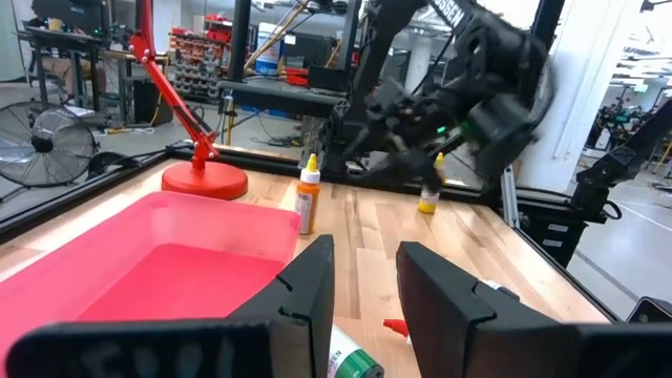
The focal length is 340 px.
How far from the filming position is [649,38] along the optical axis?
117.33 inches

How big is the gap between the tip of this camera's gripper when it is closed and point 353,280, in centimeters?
23.9

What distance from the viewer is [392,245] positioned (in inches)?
16.33

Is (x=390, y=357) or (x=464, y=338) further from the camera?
(x=390, y=357)

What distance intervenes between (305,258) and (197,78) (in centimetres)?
308.6

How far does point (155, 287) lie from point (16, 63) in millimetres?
3589

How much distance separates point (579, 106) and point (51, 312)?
336.4 cm

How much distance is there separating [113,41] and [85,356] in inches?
119.18

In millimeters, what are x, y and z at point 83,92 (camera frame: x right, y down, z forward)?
(-1943, -759, 2559)

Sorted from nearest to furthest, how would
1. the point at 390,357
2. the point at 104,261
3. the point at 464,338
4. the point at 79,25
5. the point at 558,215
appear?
the point at 464,338, the point at 390,357, the point at 104,261, the point at 558,215, the point at 79,25

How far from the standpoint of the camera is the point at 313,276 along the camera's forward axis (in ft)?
0.247

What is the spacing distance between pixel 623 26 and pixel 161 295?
337.5 centimetres

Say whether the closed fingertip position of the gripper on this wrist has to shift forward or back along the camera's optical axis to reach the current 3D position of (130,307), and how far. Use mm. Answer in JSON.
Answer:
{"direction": "forward", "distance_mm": 160}

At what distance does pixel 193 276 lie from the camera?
31.1 cm

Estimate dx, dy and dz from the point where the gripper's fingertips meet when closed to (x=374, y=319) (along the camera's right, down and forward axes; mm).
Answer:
(21, 91, 186)

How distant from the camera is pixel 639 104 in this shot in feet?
10.299

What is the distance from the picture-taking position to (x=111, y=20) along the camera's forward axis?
7.644ft

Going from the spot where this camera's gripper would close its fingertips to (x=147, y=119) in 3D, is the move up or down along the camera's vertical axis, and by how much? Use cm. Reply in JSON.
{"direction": "up", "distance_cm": 62.9}

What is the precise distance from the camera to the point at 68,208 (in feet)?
1.266

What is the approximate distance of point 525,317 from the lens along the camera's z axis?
0.060 meters

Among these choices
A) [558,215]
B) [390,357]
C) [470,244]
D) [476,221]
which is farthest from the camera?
[558,215]

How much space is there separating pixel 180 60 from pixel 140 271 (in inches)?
116.79

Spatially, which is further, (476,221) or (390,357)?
(476,221)

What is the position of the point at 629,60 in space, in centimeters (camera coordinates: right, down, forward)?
(266.3, -121.2, 308.4)

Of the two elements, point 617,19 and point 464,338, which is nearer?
point 464,338

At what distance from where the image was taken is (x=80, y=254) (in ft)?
0.924

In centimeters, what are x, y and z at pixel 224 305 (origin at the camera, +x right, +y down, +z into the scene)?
(-9.7, 9.5, 28.6)
